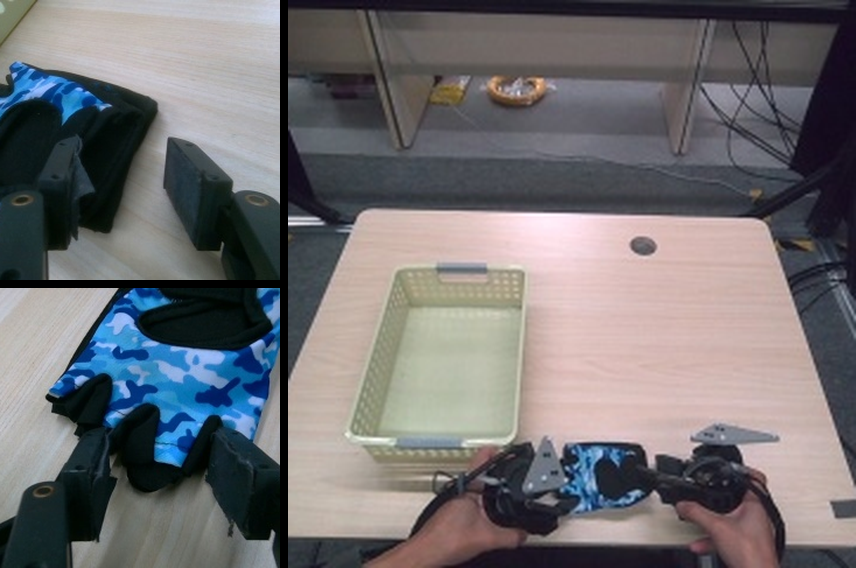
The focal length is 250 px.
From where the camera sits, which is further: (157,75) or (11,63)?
(11,63)

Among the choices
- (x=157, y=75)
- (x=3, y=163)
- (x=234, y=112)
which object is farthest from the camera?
(x=157, y=75)

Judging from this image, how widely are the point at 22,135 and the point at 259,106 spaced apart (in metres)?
0.111

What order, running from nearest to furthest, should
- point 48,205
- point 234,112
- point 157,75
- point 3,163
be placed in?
1. point 48,205
2. point 3,163
3. point 234,112
4. point 157,75

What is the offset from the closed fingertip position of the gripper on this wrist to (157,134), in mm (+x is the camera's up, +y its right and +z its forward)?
(11, 18, 16)

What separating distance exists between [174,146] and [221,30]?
9.4cm

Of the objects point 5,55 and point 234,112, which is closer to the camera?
point 234,112

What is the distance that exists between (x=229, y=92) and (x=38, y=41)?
154mm

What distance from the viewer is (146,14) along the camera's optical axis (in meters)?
0.176

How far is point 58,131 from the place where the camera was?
10.8cm

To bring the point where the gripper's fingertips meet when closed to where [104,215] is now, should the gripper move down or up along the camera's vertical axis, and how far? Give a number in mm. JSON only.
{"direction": "down", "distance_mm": 22}

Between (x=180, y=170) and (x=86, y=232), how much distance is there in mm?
58

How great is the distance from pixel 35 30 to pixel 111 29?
0.252 feet

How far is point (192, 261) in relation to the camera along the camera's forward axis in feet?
0.340

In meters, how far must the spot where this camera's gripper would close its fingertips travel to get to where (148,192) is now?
0.022

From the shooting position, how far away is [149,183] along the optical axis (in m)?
0.122

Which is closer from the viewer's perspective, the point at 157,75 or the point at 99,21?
the point at 157,75

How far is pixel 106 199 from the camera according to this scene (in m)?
0.098

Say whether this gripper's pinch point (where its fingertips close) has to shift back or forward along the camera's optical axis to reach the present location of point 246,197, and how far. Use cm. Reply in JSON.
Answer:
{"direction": "back", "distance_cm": 4.0}

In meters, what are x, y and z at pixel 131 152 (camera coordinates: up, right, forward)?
(-0.005, -0.004, 0.107)

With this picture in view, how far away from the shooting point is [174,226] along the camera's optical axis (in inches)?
4.36

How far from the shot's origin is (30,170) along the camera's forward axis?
10.0 centimetres

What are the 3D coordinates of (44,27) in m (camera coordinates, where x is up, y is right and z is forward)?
(0.096, -0.081, 0.206)

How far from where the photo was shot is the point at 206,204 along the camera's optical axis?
74 mm

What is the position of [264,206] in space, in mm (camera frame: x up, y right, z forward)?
(-17, 31, 69)

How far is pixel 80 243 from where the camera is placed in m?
0.117

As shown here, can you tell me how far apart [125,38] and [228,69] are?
71 millimetres
